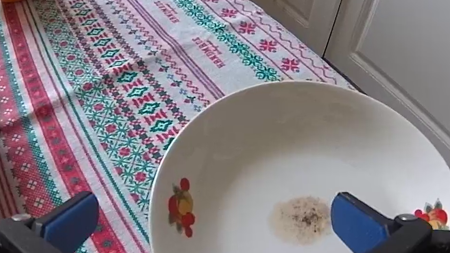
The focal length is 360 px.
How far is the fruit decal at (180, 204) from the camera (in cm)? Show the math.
True size ≈ 2.6 cm
Endpoints: (180, 182), (182, 230)
Apparent size = √((182 − 180)² + (230 − 182)²) = 48 px
Depth = focal length × true size / apparent size = 360 × 2.6 / 48 = 19.5 cm
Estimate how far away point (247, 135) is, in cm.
21.8
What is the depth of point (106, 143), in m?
0.229
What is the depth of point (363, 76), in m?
0.866
